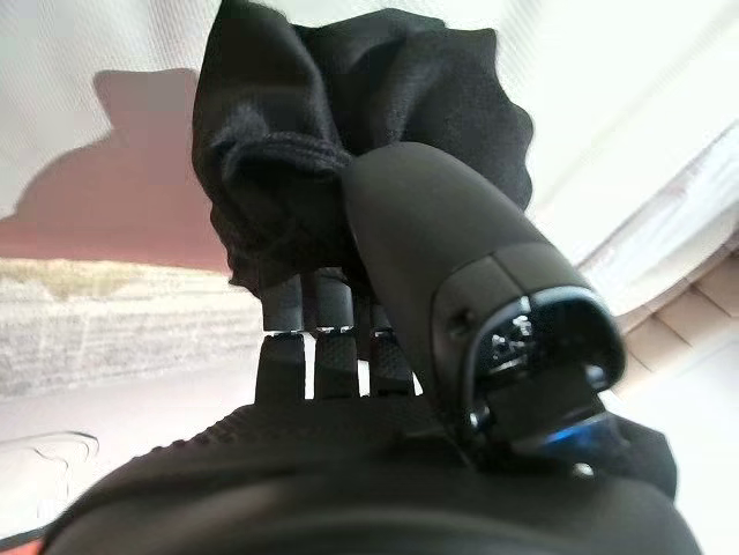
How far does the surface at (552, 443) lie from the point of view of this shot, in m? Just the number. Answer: 0.051
